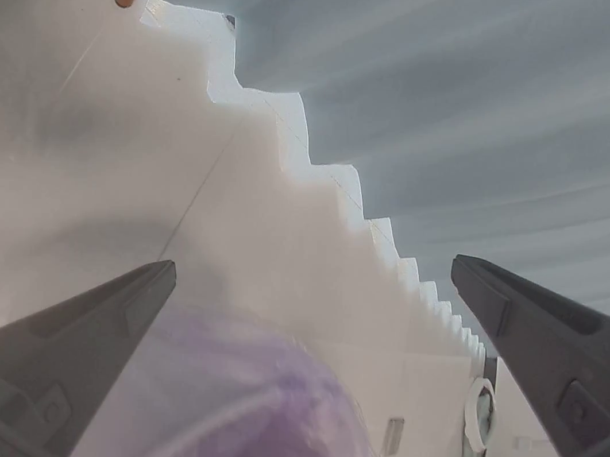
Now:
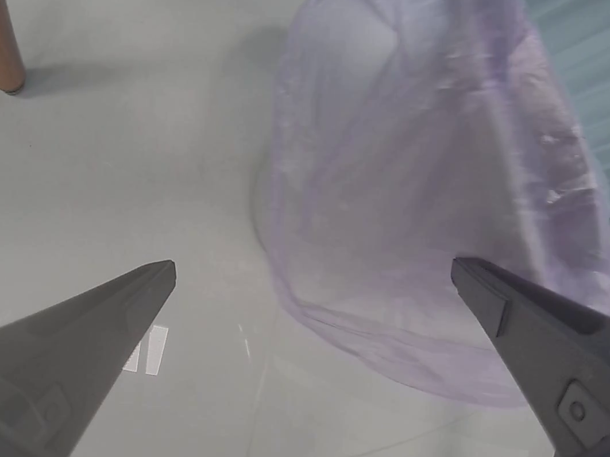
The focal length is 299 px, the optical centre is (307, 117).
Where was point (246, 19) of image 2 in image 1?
[76, 191]
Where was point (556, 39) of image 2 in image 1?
[466, 229]
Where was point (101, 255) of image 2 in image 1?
out of view
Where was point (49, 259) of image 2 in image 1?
out of view
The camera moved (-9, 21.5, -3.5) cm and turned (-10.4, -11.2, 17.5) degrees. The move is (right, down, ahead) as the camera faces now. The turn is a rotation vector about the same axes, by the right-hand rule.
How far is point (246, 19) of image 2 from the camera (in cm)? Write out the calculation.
In image 1: (76, 191)
Lens distortion: too large to triangulate
Depth ≈ 36.4 cm
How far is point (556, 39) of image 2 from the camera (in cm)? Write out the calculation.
In image 1: (466, 229)
Lens distortion: too large to triangulate
Depth ≈ 61.7 cm
